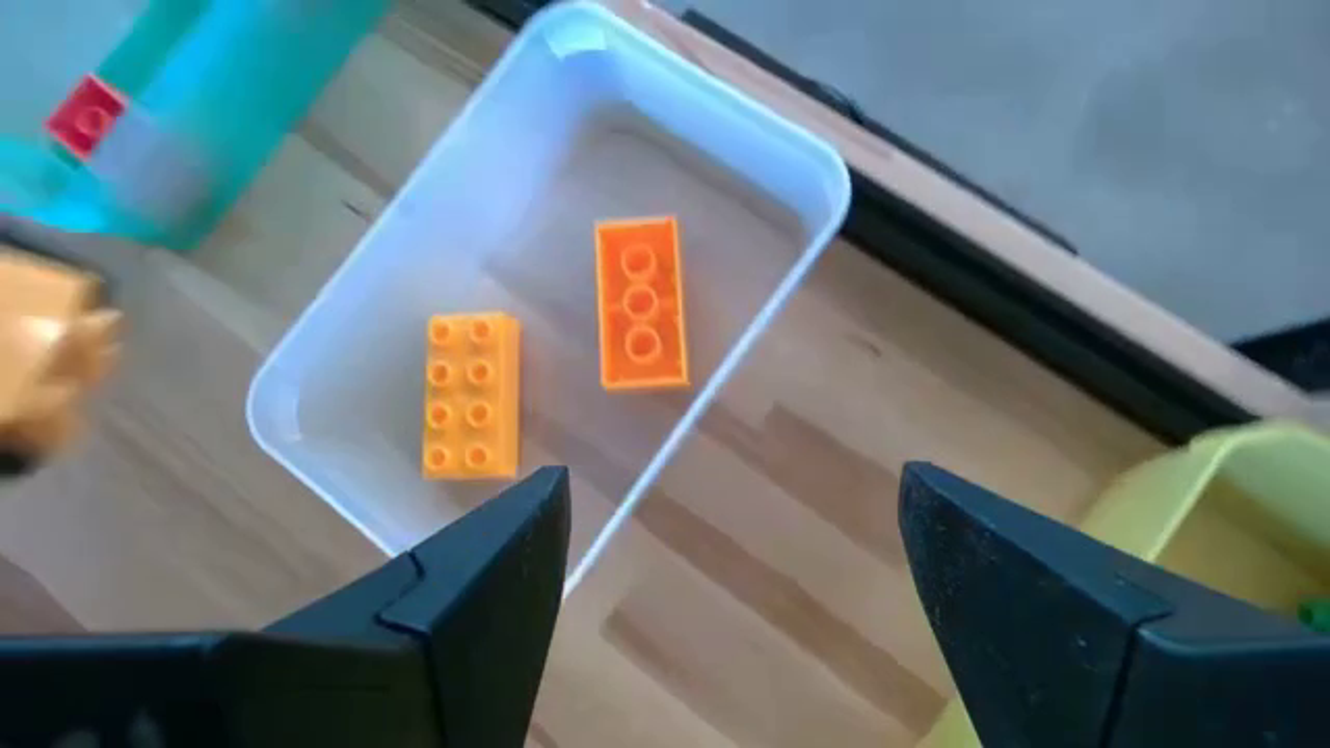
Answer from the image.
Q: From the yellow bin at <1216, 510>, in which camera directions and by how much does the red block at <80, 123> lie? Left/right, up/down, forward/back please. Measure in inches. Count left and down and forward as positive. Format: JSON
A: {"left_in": 18.2, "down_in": -6.3, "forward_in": 2.2}
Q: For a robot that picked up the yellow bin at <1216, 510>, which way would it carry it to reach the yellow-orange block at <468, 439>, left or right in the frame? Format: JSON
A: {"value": "left"}
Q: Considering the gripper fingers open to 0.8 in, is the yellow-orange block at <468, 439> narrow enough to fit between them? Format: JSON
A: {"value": false}
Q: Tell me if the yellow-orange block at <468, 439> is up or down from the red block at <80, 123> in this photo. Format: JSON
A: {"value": "down"}
